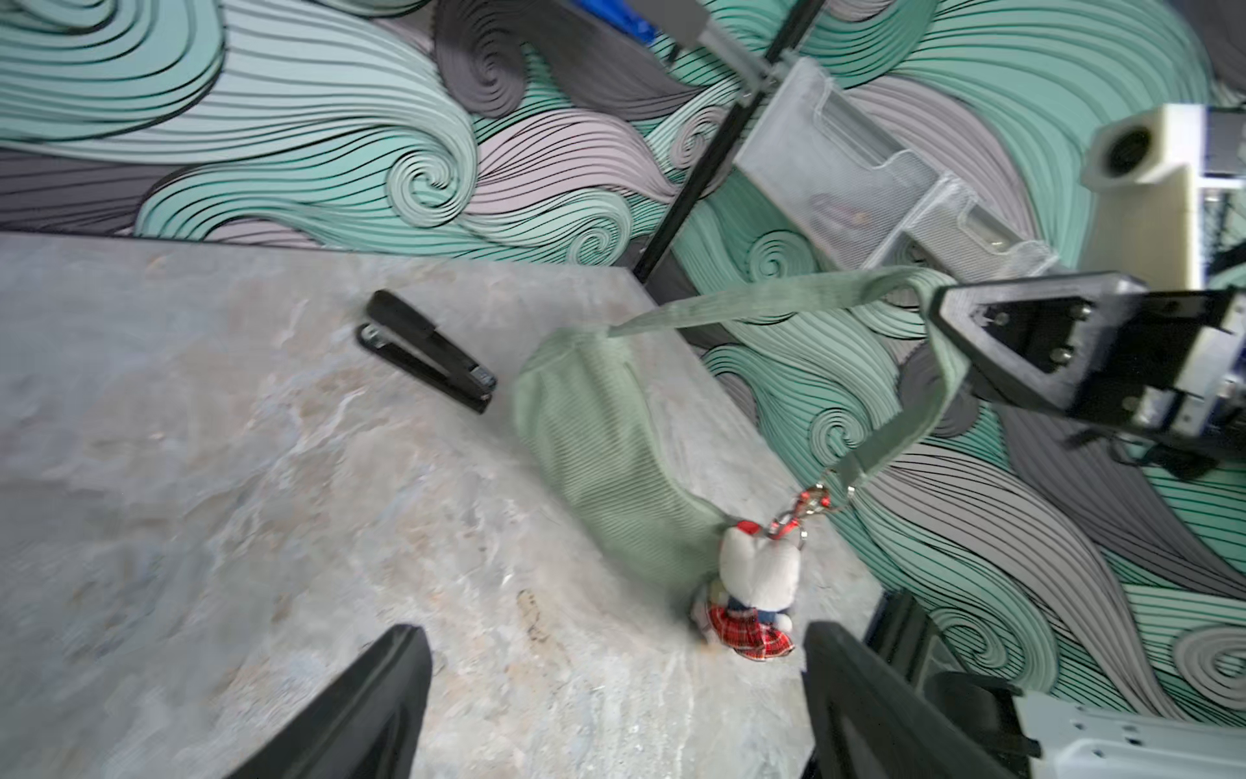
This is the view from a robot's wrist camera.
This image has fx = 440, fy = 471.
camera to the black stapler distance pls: about 17.9 inches
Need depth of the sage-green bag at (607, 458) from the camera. about 16.2 inches
